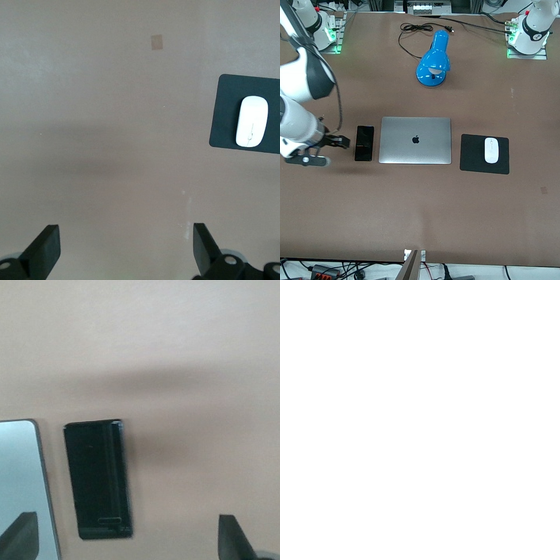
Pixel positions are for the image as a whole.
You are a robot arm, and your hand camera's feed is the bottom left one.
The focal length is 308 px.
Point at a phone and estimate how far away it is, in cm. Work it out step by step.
Position in the image: (98, 478)
Endpoints: (71, 483), (127, 477)
Size in the image = sqrt((127 - 71)^2 + (483 - 477)^2) = 56 px
Real size ≈ 7.0 cm
Distance from the camera = focal length * real size / size in the image = 308 * 7.0 / 56 = 38.5 cm
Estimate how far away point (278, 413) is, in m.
0.37
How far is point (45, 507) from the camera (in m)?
0.39
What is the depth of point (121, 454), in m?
0.37
